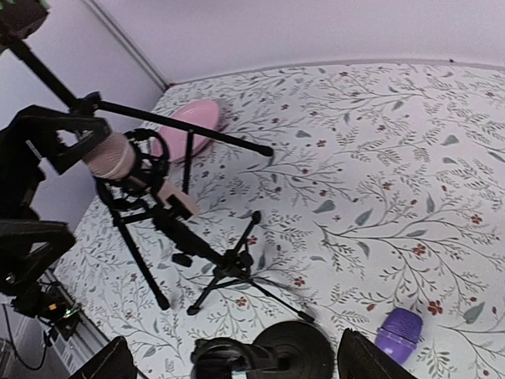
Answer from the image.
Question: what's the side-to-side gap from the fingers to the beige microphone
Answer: Left: 11.8cm

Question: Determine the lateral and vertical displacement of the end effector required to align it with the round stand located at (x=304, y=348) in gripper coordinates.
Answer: Right: 8.4cm, down: 19.9cm

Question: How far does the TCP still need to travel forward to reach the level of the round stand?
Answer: 14.3cm

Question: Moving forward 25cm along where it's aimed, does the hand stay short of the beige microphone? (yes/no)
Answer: No

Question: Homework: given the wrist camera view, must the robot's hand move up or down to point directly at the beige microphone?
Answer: Up

